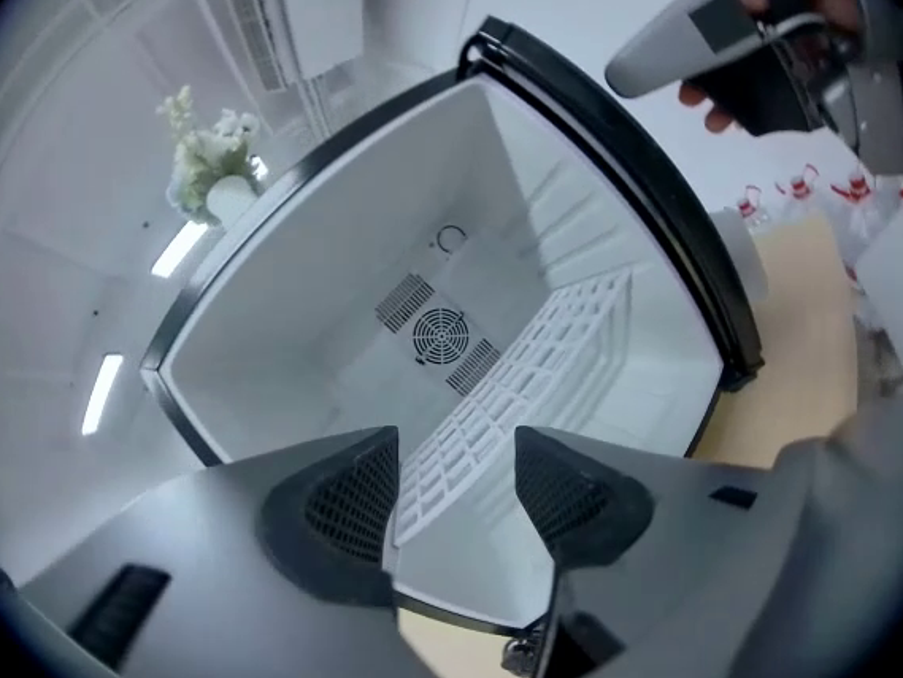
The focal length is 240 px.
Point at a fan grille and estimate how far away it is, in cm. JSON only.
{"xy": [441, 329], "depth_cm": 34.6}
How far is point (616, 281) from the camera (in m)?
0.23
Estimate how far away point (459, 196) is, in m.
0.34
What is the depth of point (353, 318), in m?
0.33
